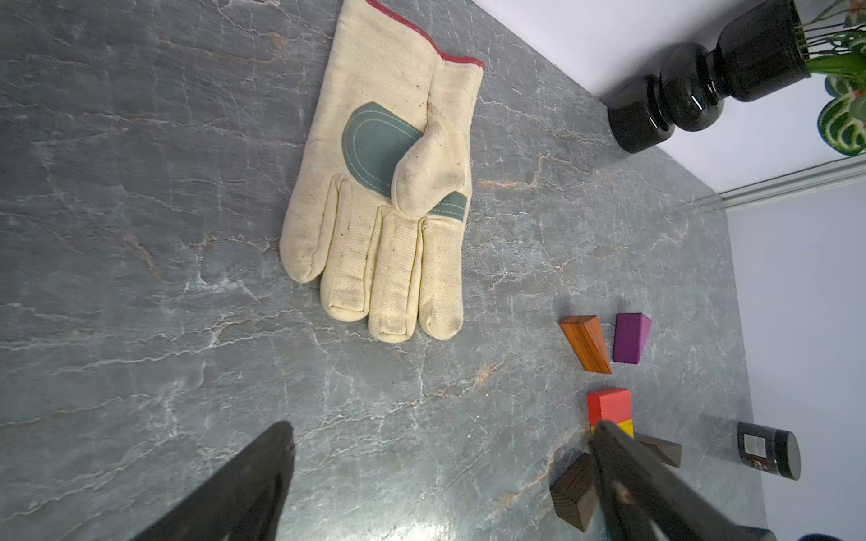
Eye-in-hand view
[request] How far does the TCP still need to travel forward to reach the level of the red block near x=609, y=402?
[reply] Approximately 16.9cm
[request] How far is the red block near x=609, y=402 laterally from where the fingertips are?
[reply] 18.6cm to the right
